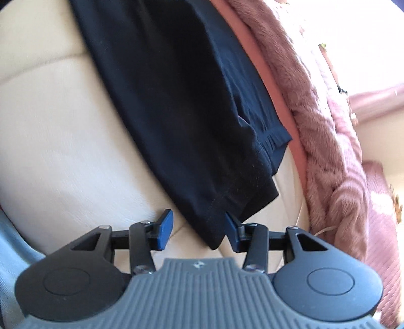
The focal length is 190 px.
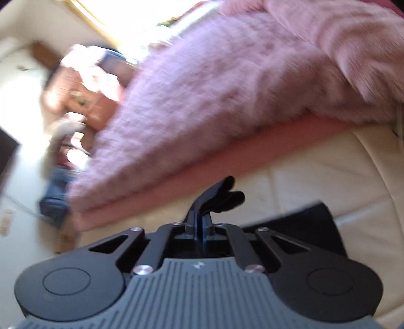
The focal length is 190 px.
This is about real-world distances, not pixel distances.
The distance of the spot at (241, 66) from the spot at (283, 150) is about 10.4 inches.
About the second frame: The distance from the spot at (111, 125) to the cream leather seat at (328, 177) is 46.8 inches.
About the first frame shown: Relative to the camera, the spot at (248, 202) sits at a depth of 8.5 inches.
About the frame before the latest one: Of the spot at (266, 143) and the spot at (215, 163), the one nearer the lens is the spot at (215, 163).
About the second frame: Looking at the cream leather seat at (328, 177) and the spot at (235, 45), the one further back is the spot at (235, 45).
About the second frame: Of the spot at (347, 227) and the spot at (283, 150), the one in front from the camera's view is the spot at (347, 227).
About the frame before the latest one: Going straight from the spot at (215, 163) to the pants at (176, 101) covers 3.0 inches.
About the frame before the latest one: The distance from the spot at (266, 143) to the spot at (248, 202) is 5.3 inches.
